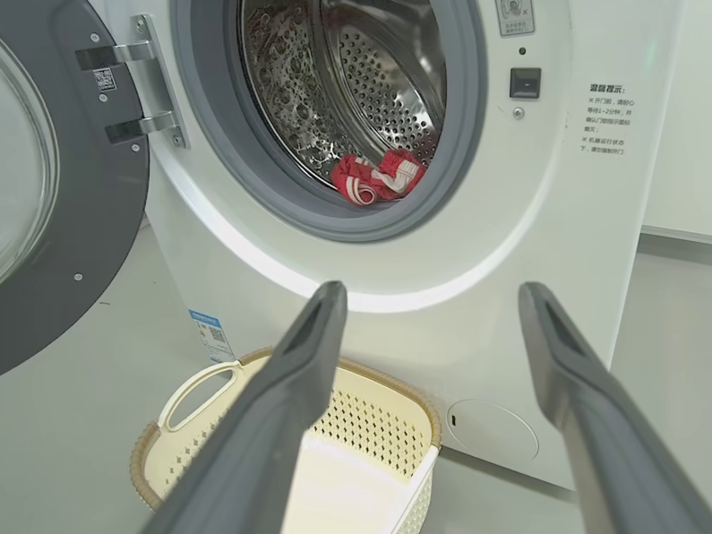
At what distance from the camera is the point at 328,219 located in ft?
1.59

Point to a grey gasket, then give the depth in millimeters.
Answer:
[461,95], 340 millimeters

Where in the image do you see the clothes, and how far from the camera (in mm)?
(377,176), 512 mm

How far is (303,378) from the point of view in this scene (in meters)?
0.08

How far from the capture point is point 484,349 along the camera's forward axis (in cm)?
43.6

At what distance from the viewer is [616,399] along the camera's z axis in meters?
0.07

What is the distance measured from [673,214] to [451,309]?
683 millimetres

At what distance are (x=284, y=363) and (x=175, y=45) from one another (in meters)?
0.48

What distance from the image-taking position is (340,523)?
50.4 cm

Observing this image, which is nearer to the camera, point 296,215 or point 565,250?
point 565,250

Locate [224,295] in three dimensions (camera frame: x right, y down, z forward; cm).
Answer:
(-17.7, 3.9, 61.9)

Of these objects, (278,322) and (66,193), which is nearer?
(66,193)

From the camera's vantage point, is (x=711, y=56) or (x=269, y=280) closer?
(x=269, y=280)

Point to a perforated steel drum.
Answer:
(371, 48)

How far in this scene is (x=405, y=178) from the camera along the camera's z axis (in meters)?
0.48

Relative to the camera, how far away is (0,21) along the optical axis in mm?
404

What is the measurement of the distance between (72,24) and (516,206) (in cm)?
43.7

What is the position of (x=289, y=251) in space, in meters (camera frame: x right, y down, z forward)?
(-0.078, -0.018, 0.537)

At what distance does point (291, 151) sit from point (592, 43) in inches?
14.86

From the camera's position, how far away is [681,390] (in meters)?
0.59
